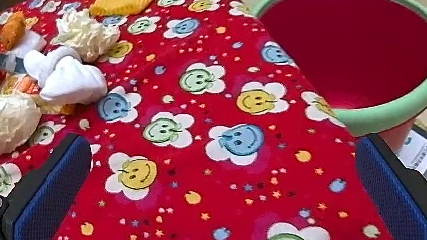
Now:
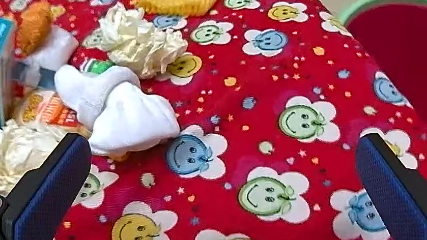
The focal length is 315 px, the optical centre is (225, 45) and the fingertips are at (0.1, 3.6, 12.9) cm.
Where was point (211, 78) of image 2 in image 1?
[137, 56]
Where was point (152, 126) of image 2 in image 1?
[81, 80]
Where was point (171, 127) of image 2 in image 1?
[96, 83]
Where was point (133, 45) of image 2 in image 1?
[79, 35]
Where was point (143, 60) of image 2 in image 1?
[86, 44]
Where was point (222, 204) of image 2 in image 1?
[131, 137]
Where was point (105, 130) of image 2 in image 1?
[51, 85]
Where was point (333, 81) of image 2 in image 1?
[227, 50]
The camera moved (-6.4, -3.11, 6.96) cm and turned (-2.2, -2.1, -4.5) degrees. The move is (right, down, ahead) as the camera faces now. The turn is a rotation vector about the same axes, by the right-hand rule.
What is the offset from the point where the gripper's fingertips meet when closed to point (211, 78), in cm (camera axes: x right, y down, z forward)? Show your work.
Same point in image 1: (137, 56)
Lens distortion: small
Without the rotation = (137, 56) rotated by (2.2, 2.1, 4.5) degrees = (149, 37)
Parallax in x = 149 − 211 = -62 px
Pixels from centre = 149 − 225 = -76 px
Depth = (focal length × move right − pixels from centre × move ahead) / parallax = (315 × (-6.4) − (-76) × 6.96) / (-62) = (-2016 − (-528.96)) / (-62) = -1487.04 / (-62) = 24.0 cm
Right of the camera = (x − centre x) × depth / focal length = (211 − 225) × 24.0 / 315 = -1.1 cm
Down from the camera = (y − centre y) × depth / focal length = (78 − 45) × 24.0 / 315 = 2.5 cm
From the fingertips = (right, down, depth) − fingertips = (-1.1, 2.5, 24.0) − (0.1, 3.6, 12.9) = (-1.2, -1.1, 11.1) cm
Between the fingers? no
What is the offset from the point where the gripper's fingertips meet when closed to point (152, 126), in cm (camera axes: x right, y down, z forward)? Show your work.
Same point in image 1: (81, 80)
Lens distortion: noticeable, but triangulation still works here
Without the rotation = (81, 80) rotated by (2.2, 2.1, 4.5) degrees = (93, 57)
Parallax in y = 57 − 126 = -69 px
Pixels from centre = 57 − 45 = 12 px
Depth = (focal length × move down − pixels from centre × move ahead) / parallax = (315 × (-3.11) − 12 × 6.96) / (-69) = (-979.65 − 83.52) / (-69) = -1063.17 / (-69) = 15.4 cm
Right of the camera ≈ -3.7 cm
Down from the camera ≈ 4.1 cm
From the fingertips = (right, down, depth) − fingertips = (-3.7, 4.1, 15.4) − (0.1, 3.6, 12.9) = (-3.8, 0.5, 2.5) cm
Between the fingers? no
